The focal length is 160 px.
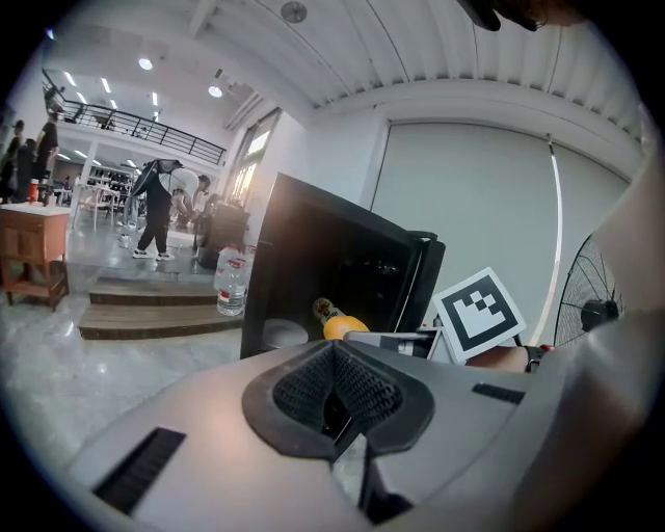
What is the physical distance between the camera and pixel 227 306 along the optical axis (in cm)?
127.7

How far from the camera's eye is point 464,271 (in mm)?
1102

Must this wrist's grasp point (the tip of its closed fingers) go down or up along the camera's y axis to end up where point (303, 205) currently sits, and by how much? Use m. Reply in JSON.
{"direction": "up", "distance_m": 0.147}

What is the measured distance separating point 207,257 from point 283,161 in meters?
1.863

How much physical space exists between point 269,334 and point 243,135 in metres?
7.516

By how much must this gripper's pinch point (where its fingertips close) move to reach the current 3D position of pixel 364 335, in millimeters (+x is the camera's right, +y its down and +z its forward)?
(32, 37, 71)

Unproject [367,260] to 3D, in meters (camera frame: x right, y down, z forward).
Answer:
(0.107, -0.004, 0.465)

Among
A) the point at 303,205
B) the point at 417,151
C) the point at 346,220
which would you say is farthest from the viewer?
the point at 417,151

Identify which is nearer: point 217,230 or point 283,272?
point 283,272

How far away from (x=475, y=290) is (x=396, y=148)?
200.8 centimetres

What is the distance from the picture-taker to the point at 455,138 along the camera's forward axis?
3.708 ft

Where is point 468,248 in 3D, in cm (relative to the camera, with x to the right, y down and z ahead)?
(116.1, -11.0, 109.6)

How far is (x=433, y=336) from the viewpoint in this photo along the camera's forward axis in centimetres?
12.6

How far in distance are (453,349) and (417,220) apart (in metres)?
1.517

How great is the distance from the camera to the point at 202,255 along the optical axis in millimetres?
1807

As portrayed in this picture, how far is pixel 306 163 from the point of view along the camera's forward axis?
1932 mm

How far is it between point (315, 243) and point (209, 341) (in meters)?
1.240

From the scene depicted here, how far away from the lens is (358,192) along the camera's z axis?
4.693 ft

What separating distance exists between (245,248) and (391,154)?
7.053ft

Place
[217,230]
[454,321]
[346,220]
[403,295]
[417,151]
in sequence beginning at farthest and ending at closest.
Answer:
[217,230] → [417,151] → [403,295] → [346,220] → [454,321]

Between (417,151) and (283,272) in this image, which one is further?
(417,151)

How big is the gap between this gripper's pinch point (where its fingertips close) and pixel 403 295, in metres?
0.339

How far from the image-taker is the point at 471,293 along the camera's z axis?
0.109 metres

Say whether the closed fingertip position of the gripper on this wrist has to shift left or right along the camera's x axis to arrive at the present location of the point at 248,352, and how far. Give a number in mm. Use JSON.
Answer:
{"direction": "left", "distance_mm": 161}

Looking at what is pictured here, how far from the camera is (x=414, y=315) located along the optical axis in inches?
14.50

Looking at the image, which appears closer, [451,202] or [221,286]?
[451,202]

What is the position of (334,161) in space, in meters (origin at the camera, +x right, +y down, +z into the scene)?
(0.028, -1.163, 1.651)
